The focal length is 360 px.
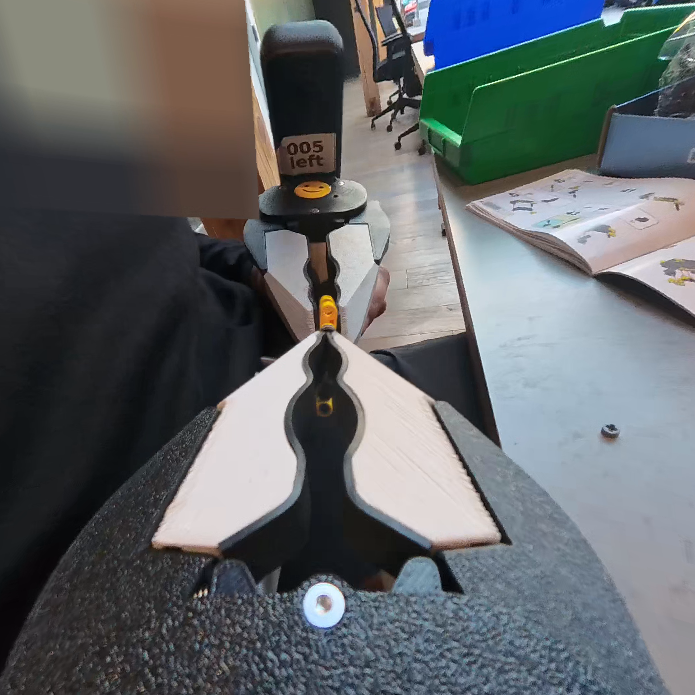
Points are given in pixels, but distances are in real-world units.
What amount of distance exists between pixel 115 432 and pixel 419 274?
1.59 meters

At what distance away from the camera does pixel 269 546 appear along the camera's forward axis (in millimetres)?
65

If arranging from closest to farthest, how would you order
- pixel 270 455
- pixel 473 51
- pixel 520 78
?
pixel 270 455, pixel 520 78, pixel 473 51

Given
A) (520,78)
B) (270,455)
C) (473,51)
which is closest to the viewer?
(270,455)

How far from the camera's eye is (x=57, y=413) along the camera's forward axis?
15.7 centimetres

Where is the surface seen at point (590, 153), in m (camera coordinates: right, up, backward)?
(0.291, 0.232, -0.479)

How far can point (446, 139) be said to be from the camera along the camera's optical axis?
495mm

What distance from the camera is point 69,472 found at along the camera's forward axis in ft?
0.51

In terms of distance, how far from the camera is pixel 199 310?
8.46 inches

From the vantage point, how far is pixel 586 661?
1.92 inches

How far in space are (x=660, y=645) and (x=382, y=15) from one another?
485.8 centimetres

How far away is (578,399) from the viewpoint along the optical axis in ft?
0.70

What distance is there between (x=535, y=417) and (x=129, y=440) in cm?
22.3

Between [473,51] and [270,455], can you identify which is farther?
[473,51]

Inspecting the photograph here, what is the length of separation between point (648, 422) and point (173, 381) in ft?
0.83

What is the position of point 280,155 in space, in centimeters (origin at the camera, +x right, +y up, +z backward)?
(-4.6, 12.5, -24.8)

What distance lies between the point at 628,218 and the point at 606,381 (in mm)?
174

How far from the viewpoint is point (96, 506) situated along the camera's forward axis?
152 millimetres

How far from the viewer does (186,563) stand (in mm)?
56

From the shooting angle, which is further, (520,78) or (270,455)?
(520,78)

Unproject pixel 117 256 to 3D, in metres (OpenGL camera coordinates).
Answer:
(-0.111, 0.043, -0.170)

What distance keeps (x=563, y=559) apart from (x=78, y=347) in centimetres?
18.8
